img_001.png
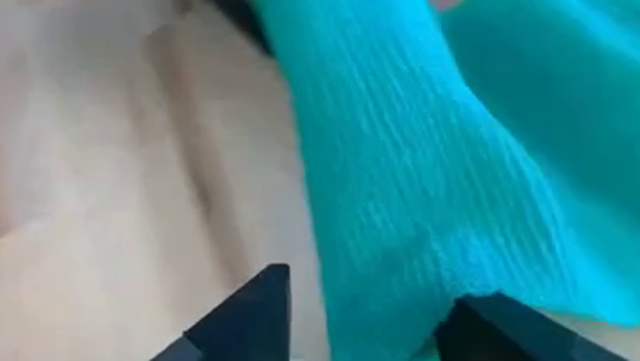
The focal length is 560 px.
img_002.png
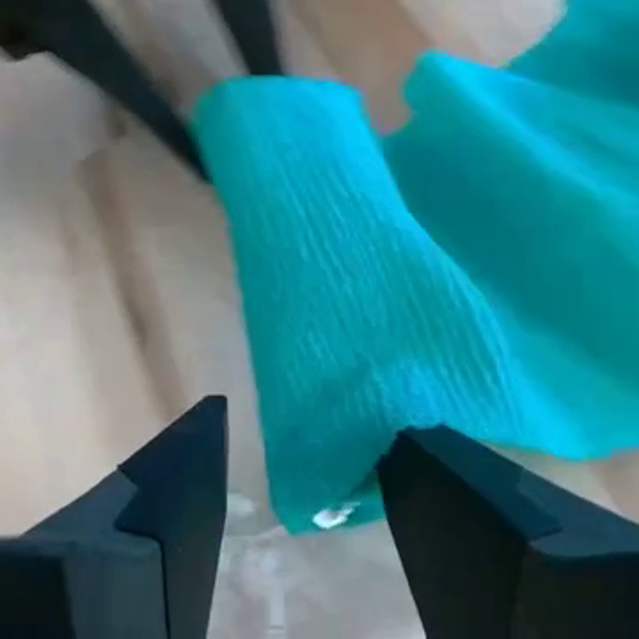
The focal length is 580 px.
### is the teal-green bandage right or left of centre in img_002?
right

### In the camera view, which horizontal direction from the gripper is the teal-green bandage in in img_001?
right

